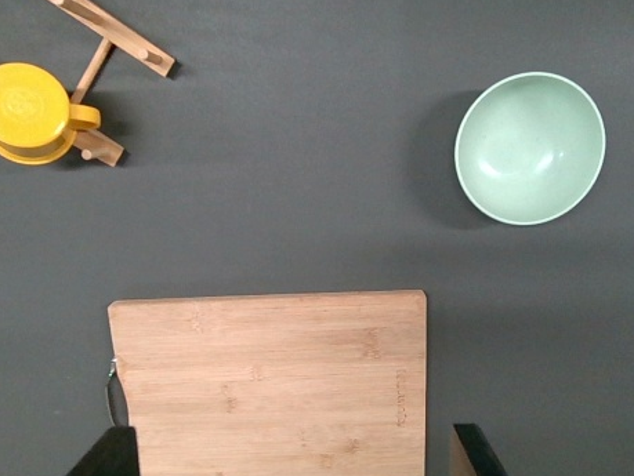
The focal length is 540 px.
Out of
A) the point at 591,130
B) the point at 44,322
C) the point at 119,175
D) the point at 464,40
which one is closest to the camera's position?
the point at 591,130

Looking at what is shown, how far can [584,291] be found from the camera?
0.557m

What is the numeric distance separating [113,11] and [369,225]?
0.317m

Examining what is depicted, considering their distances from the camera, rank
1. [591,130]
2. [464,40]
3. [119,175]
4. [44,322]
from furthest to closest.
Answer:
[44,322]
[119,175]
[464,40]
[591,130]

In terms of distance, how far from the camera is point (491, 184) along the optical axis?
20.47 inches

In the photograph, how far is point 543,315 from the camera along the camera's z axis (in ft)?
1.850

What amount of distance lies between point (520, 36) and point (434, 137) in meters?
0.121

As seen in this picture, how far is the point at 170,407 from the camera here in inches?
22.94

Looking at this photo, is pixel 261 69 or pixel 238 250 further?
pixel 238 250

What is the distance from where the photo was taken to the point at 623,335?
0.567 metres

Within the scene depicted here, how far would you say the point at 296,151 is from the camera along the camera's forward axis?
53.3cm

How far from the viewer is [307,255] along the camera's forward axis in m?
0.556

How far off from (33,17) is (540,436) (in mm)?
683

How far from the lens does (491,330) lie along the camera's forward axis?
56.8cm

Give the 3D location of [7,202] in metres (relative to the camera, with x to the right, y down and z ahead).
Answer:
(-0.314, -0.036, 0.550)

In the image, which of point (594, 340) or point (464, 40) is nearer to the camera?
point (464, 40)

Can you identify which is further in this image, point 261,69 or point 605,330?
point 605,330

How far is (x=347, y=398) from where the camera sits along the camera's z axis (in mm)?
575

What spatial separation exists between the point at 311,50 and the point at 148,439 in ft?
1.474

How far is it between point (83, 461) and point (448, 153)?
1.525 feet

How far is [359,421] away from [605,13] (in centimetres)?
47.7

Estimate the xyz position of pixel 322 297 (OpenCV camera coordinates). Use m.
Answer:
(0.006, 0.062, 0.553)

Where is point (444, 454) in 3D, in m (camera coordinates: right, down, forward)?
(0.146, 0.249, 0.602)
